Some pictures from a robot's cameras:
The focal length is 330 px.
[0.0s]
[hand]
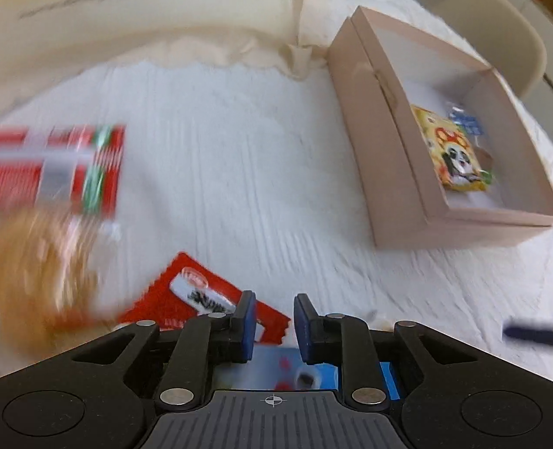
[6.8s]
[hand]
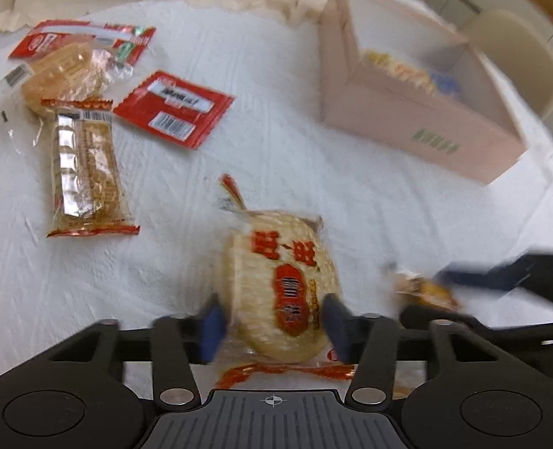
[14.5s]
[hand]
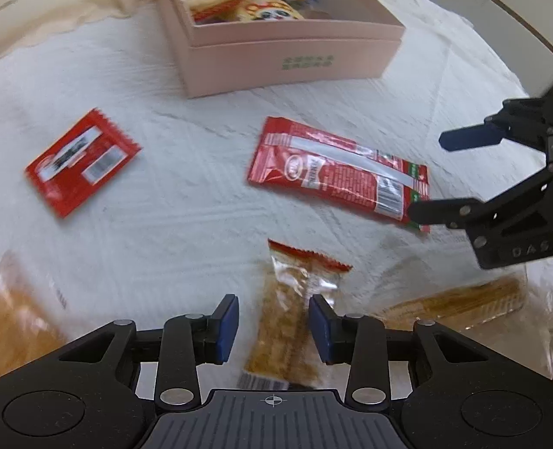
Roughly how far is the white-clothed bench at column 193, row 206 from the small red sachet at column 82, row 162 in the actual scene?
85 mm

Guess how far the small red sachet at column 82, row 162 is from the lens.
190 mm

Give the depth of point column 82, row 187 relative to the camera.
184 mm

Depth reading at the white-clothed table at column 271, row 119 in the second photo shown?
240 mm

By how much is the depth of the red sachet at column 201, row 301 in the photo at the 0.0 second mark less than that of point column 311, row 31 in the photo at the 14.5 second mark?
48 mm

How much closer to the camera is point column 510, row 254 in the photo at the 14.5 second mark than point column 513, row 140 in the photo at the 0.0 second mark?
132 mm

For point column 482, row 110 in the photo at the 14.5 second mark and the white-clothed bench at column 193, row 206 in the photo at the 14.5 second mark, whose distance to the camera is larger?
point column 482, row 110 in the photo at the 14.5 second mark

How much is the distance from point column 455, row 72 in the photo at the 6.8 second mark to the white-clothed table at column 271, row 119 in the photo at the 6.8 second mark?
302 mm

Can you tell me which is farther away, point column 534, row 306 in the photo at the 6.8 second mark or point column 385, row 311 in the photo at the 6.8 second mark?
point column 534, row 306 in the photo at the 6.8 second mark

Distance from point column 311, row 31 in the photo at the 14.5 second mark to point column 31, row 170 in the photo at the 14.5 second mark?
226 mm

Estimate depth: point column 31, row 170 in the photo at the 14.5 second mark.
178 mm

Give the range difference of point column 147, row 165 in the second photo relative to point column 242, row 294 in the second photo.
66 mm

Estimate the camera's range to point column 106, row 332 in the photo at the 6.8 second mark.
81 mm

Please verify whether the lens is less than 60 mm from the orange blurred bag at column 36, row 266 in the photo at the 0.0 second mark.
no

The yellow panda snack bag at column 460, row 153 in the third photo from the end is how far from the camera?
251 mm

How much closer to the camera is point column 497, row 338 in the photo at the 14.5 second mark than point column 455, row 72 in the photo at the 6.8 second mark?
152 mm

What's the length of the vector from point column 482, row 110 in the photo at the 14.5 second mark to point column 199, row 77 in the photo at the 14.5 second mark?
335 mm

